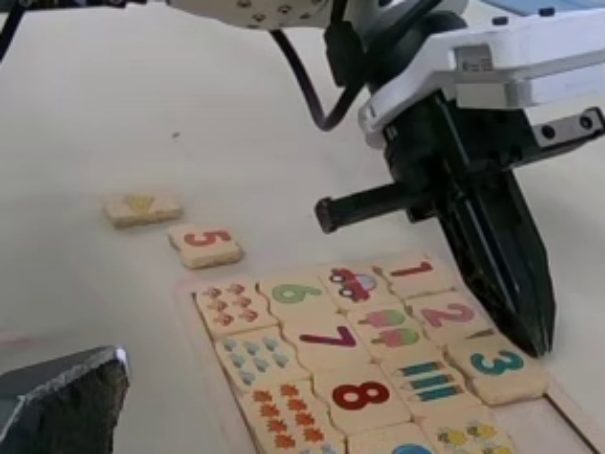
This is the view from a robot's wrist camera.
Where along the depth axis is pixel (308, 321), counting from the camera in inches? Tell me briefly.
About 13.3 inches.
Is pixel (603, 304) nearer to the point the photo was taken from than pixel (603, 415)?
No
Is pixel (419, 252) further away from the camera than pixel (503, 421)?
Yes
